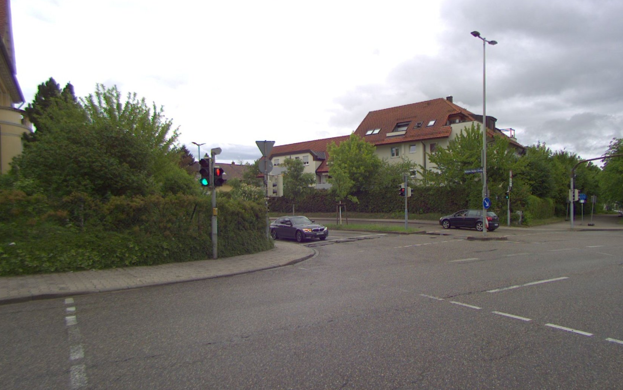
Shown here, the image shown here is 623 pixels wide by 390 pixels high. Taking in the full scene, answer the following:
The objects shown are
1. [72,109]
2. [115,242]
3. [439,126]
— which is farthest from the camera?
[439,126]

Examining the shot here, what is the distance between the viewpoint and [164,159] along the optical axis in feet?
49.4

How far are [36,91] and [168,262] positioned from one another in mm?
15202

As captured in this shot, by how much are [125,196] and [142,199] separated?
0.57 meters

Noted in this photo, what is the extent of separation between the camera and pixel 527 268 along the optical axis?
9.11 m

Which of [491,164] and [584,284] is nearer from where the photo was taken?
[584,284]

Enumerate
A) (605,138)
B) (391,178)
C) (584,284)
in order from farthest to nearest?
(605,138)
(391,178)
(584,284)

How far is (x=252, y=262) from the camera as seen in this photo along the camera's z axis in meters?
10.0

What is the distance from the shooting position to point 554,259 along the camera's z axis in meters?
10.6

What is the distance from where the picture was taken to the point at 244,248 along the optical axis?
41.2ft

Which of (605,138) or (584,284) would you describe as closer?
(584,284)

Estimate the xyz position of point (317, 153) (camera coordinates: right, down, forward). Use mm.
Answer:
(901, -5904, 54732)

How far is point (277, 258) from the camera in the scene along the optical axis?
1088 cm

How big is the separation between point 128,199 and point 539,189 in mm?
42836

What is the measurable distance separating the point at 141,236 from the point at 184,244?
1.18 m

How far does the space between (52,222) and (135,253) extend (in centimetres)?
222

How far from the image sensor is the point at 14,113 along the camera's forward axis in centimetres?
2223

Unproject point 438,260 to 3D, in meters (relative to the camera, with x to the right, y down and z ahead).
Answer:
(3.64, 1.82, 10.61)

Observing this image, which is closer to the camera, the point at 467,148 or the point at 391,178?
the point at 467,148

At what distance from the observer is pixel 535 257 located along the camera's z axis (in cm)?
1095

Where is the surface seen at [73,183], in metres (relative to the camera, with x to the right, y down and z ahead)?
(-6.20, -0.28, 9.63)

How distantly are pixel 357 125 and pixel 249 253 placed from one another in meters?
43.6

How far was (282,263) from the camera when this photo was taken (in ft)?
33.4
